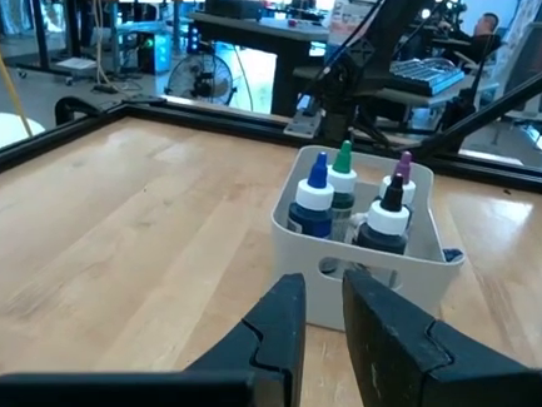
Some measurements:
Seen from the camera, of the spot at pixel [207, 70] and the spot at pixel [89, 35] the further one is the spot at pixel [89, 35].
The spot at pixel [119, 269] lies at roughly 0.3 m from the camera.
The distance between the camera and the spot at pixel [485, 258] comes out to 0.4 m.
The spot at pixel [149, 72] is at a depth of 4.2 m.
